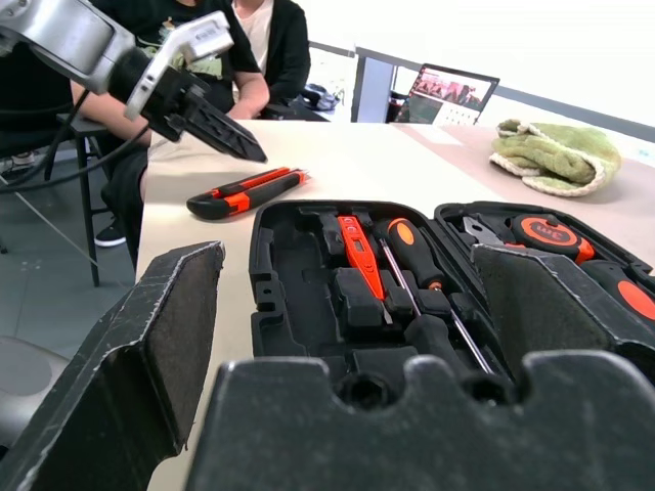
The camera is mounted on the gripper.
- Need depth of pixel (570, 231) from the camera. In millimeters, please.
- ~346mm
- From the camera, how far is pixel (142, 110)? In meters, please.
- ~0.349m
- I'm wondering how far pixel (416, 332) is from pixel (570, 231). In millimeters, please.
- ~210mm
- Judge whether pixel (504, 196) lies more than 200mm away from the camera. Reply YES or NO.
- YES
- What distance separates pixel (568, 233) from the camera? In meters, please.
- ~0.343m
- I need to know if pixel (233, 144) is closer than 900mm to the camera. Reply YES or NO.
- YES
